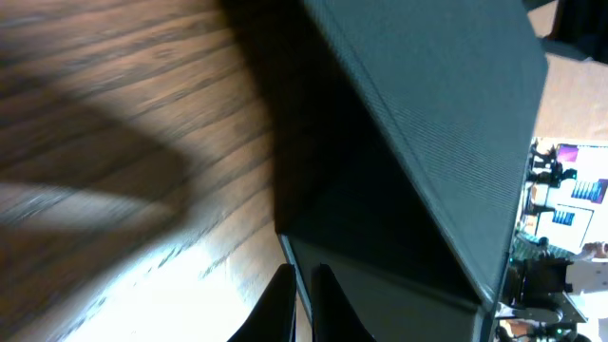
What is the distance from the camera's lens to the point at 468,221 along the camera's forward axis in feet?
0.291

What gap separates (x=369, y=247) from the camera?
115mm

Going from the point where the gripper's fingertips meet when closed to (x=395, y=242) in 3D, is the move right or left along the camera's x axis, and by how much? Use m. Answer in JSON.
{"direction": "right", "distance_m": 0.034}

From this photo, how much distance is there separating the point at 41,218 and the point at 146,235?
26 mm

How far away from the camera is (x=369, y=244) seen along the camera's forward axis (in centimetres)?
11.6

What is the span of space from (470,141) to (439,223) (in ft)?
0.118

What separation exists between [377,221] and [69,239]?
10.0 centimetres

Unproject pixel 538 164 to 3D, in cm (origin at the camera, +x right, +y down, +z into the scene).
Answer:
(159.8, -4.4, 210.4)

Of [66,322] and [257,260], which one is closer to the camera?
[66,322]

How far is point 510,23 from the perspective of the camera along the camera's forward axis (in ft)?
0.520

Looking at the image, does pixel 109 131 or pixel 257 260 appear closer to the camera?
pixel 109 131

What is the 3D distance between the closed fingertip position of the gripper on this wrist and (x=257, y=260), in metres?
0.040

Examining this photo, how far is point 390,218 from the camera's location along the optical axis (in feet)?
0.406

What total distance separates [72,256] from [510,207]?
0.442ft

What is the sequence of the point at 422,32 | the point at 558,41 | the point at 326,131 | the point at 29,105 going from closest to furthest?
the point at 29,105 → the point at 422,32 → the point at 326,131 → the point at 558,41

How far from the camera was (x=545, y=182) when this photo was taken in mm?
2061

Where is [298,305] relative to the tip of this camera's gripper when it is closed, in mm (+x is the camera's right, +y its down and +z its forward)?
(-3, 36, 65)

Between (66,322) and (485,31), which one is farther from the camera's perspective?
(485,31)

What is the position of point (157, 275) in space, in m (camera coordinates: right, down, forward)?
(-0.046, 0.032, 0.094)

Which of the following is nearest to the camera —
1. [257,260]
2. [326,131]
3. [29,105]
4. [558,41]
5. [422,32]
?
[29,105]

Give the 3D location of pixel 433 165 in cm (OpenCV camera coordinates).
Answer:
(3.4, -0.1, 8.3)

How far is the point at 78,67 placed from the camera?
0.234 feet

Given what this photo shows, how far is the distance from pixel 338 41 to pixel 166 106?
0.053m

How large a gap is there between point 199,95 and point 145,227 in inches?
1.70

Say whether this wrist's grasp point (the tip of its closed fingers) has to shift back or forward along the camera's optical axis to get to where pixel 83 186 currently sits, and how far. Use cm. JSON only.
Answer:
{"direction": "back", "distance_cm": 2.0}

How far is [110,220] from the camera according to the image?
0.267 ft

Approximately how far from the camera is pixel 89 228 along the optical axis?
78 mm
